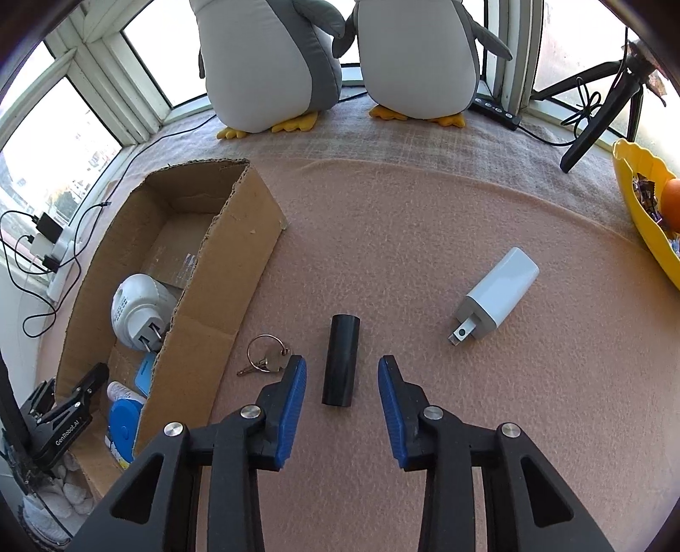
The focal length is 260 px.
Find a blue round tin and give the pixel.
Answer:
(123,429)

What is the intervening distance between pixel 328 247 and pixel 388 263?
0.045 meters

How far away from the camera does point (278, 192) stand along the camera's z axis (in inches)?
8.59

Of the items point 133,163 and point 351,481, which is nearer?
point 351,481

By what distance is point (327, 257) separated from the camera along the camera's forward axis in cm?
18.2

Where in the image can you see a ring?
(266,356)

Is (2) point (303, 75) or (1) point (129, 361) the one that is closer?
(1) point (129, 361)

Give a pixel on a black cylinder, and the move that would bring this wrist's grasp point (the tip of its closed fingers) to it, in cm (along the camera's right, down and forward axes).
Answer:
[340, 361], offset (-0.2, -0.1, 1.1)

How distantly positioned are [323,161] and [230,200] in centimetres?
12.5

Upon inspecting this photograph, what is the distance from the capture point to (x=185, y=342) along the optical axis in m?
0.119

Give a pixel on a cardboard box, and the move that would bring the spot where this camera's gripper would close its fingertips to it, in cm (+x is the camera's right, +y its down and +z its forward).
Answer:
(221, 322), offset (-7.4, -2.0, 1.8)

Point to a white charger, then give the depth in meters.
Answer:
[495, 294], 0.115 meters

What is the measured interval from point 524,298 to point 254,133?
34.0 cm

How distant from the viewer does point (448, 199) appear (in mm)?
182

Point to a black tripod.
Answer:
(595,123)

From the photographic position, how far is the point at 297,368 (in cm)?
9.9

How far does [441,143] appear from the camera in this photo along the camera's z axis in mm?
209

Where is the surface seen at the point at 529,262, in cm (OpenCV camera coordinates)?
(10.4, -1.9, 11.7)

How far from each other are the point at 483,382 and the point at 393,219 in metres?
0.127

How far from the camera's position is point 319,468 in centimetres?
13.1

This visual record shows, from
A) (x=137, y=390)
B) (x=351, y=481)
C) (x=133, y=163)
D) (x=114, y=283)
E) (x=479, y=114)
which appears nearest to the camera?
(x=351, y=481)

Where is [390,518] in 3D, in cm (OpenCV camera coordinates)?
(2.9, 13.0, 11.0)

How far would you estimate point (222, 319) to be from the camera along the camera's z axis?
14.8 centimetres
